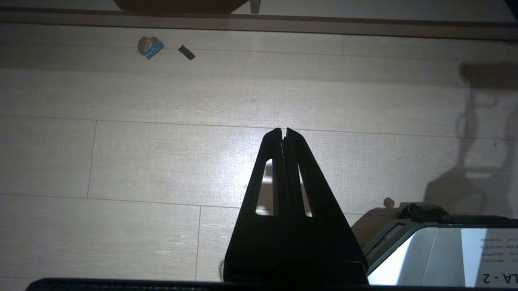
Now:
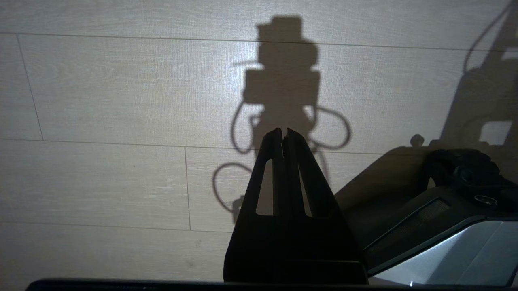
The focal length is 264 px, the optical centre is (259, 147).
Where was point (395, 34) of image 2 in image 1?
[357, 124]
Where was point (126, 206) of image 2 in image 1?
[140, 261]
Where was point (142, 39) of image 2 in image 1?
[181, 125]
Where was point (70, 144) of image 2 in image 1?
[107, 202]
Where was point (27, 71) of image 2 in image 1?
[94, 145]
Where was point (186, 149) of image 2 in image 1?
[201, 208]
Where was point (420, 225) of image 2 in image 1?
[385, 242]
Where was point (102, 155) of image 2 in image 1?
[131, 211]
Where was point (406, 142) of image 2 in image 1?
[380, 204]
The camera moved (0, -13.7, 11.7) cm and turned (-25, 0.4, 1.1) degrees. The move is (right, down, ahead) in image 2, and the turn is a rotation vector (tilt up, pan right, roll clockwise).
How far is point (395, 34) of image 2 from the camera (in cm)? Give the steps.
Match in image 1: (357, 124)
Lens distortion: small
Corrected for the turn = (357, 124) rotated by (25, -0.4, -1.1) degrees = (368, -7)
Shift in y = -7 - 34 = -41 px
Pixels from centre = -7 - 147 = -154 px
Depth = (focal length × move down - pixels from centre × move ahead) / shift = (264 × (-13.7) - (-154) × 11.7) / (-41) = (-3616.8 - (-1801.8)) / (-41) = -1815 / (-41) = 44.3 cm
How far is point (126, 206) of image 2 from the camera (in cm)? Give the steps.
Match in image 1: (140, 261)
Lens distortion: small
Corrected for the turn = (140, 261) rotated by (25, -0.4, -1.1) degrees = (149, 142)
Shift in y = 142 - 206 = -64 px
Pixels from centre = 142 - 147 = -5 px
Depth = (focal length × move down - pixels from centre × move ahead) / shift = (264 × (-13.7) - (-5) × 11.7) / (-64) = (-3616.8 - (-58.5)) / (-64) = -3558.3 / (-64) = 55.6 cm
